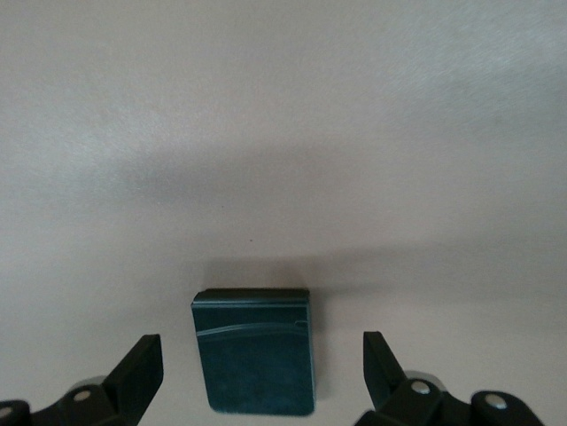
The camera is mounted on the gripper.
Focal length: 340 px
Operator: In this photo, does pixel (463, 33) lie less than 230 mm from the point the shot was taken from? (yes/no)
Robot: yes
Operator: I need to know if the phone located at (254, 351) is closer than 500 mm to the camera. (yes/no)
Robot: yes
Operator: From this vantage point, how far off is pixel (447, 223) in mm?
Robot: approx. 186 mm
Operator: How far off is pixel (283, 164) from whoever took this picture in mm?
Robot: approx. 190 mm
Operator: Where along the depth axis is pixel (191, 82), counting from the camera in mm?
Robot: approx. 184 mm
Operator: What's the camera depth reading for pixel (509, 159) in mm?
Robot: approx. 174 mm
